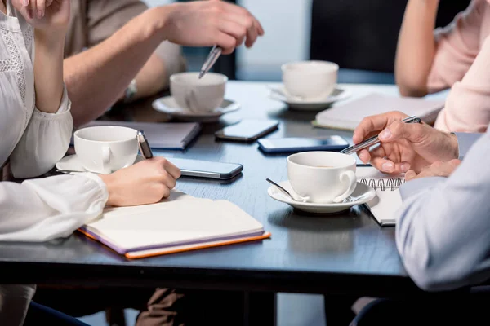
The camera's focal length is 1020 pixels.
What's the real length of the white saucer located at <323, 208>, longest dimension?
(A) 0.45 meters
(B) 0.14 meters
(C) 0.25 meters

B

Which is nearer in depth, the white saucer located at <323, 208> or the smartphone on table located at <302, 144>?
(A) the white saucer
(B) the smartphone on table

A

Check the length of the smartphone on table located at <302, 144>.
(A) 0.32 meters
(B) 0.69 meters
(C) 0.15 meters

C

